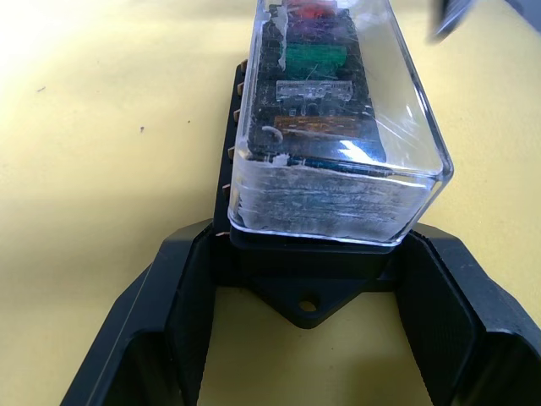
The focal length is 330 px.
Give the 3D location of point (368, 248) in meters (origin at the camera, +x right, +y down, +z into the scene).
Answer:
(0.022, 0.010, 0.073)

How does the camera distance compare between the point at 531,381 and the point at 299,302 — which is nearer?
the point at 531,381

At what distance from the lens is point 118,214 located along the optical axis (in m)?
0.11

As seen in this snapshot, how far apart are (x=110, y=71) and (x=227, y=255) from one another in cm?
12.6

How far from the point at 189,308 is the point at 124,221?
0.175ft

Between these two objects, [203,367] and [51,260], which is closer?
[203,367]

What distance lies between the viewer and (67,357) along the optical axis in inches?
3.20

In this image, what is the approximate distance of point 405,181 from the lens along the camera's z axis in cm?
6.8

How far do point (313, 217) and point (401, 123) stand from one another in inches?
1.05

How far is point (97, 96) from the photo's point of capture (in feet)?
0.48

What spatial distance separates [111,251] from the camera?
9.9 centimetres

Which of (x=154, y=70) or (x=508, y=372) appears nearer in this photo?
(x=508, y=372)

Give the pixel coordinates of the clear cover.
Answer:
(338, 111)

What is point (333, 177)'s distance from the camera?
0.07 metres

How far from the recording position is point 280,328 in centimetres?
8.8

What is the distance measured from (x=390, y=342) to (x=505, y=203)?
0.208 ft

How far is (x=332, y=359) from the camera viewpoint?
0.08m

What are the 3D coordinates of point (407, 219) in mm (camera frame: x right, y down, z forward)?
(31, 4, 75)
